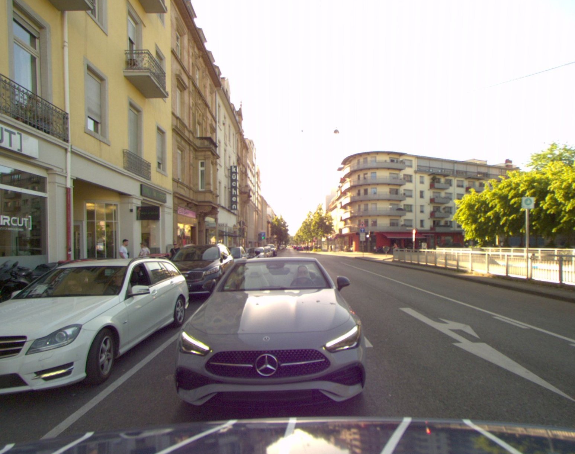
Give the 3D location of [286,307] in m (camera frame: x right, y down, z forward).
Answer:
(-0.01, 0.93, 3.86)

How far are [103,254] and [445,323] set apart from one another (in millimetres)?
14532

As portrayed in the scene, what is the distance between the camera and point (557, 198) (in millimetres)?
24688

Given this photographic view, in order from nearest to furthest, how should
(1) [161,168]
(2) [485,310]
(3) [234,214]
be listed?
(2) [485,310], (1) [161,168], (3) [234,214]

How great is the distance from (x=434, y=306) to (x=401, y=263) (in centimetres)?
1804

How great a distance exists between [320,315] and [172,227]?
17.0 m

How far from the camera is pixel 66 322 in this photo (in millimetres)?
3901

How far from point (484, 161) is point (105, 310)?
88.9m

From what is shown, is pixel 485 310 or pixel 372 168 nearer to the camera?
pixel 485 310

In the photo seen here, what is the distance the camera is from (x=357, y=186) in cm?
6365

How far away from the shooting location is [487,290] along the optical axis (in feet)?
39.4

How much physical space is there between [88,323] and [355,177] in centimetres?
6331

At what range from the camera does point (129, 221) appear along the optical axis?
14.5 metres

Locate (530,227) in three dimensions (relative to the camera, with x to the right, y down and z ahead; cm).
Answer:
(1997, 9, 2743)

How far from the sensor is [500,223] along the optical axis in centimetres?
2972

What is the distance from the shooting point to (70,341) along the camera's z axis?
359 centimetres

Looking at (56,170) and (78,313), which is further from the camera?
(56,170)

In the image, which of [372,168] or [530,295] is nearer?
[530,295]

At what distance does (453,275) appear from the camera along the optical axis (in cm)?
1633

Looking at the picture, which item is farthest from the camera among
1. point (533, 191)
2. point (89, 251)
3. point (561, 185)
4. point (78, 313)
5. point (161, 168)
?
point (533, 191)

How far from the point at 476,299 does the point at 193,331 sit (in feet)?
30.7

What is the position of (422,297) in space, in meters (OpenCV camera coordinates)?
(4.15, 2.18, 10.18)

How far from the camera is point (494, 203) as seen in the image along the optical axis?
2939 cm
